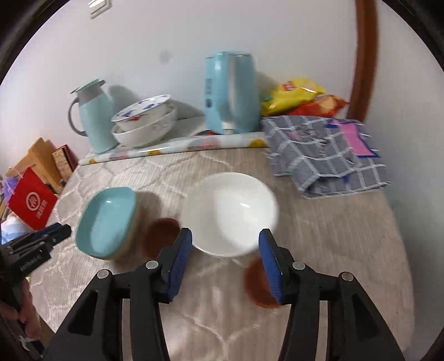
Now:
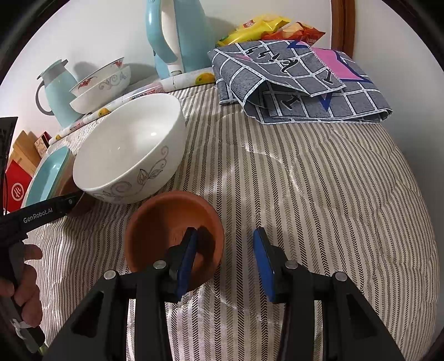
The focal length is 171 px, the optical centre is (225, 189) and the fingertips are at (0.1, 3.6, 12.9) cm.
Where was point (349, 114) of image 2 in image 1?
[361, 187]
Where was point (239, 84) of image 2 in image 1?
[299, 173]
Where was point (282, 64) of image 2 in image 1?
[320, 144]
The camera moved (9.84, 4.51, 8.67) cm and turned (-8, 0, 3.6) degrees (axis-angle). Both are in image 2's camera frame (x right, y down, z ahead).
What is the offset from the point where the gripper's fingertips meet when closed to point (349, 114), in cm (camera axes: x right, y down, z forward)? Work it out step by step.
Same point in image 1: (361, 187)
Lens distortion: too large to triangulate
Depth by eye ~ 17.5 cm
Right of the camera ~ 17.3 cm
Down from the camera ~ -10.4 cm
Offset = (right, down, depth) - fingertips = (17.3, -10.4, 17.5) - (0.1, 3.6, 12.9) = (17.2, -14.0, 4.6) cm
Would the fingertips close on that exact spot? no
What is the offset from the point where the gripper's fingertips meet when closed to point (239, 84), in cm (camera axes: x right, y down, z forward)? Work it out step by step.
Same point in image 1: (299, 173)
Lens distortion: too large to triangulate
Depth by eye ~ 16.1 cm
Right of the camera ~ 1.5 cm
Down from the camera ~ -11.4 cm
Offset = (right, down, depth) - fingertips = (1.5, -11.4, 16.1) - (0.1, 3.6, 12.9) = (1.4, -15.0, 3.2) cm
Would the fingertips close on that exact spot? no
